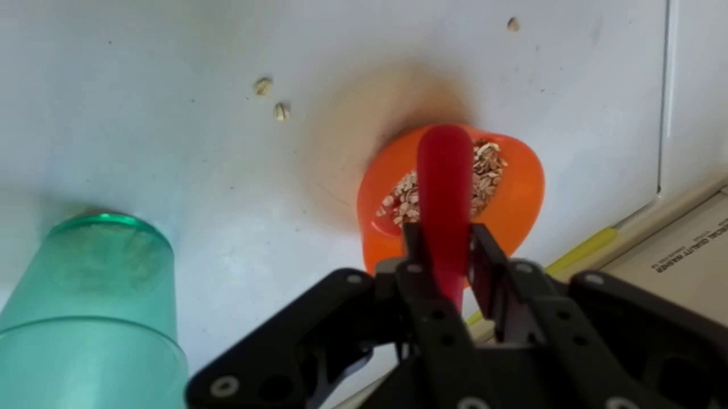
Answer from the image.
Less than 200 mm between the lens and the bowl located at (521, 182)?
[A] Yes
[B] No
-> B
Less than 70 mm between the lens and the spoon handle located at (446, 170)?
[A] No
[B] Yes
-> A
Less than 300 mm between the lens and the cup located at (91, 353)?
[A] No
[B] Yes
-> B
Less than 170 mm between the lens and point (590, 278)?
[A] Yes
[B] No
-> A
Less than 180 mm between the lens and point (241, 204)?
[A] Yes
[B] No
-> B
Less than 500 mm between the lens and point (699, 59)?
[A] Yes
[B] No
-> A
